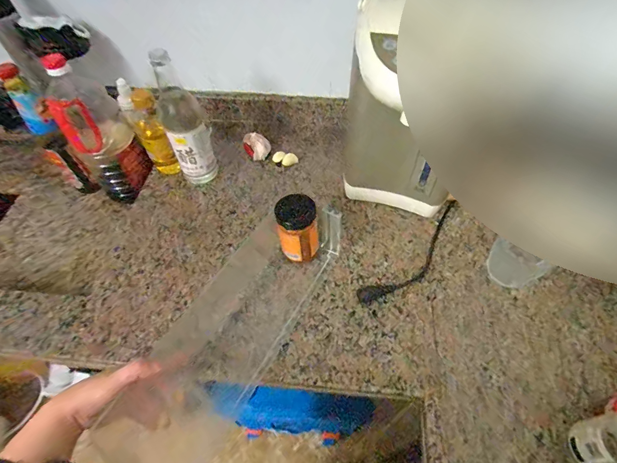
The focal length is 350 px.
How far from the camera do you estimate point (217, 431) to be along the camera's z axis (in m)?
1.092

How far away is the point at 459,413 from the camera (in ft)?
1.428

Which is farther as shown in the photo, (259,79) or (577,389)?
(259,79)

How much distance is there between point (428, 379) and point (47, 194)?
84.9cm

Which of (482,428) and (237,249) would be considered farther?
(237,249)

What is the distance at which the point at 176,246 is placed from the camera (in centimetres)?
58.7

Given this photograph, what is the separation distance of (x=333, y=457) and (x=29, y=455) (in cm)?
91.7

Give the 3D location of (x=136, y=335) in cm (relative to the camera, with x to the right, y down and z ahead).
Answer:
(-24.6, 14.9, 50.1)

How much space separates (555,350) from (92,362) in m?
0.634

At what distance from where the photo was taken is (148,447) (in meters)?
1.059

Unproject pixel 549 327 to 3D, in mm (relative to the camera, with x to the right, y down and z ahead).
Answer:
(342, 136, 496)

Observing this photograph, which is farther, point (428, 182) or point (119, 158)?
point (119, 158)

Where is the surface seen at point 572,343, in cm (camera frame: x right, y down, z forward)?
(36.5, 15.4, 48.4)

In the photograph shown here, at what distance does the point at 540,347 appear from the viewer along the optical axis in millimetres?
483

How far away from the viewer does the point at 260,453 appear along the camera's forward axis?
1.054 metres

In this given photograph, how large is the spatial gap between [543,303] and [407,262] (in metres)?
0.202

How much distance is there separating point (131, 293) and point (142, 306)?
0.031 meters

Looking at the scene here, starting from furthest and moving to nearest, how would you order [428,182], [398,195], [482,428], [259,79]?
[259,79], [398,195], [428,182], [482,428]

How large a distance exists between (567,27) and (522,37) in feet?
0.211

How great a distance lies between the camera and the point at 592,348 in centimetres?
47.6

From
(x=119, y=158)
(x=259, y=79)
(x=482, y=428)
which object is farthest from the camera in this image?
(x=259, y=79)

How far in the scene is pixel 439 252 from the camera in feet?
1.866

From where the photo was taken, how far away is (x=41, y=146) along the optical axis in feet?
2.282
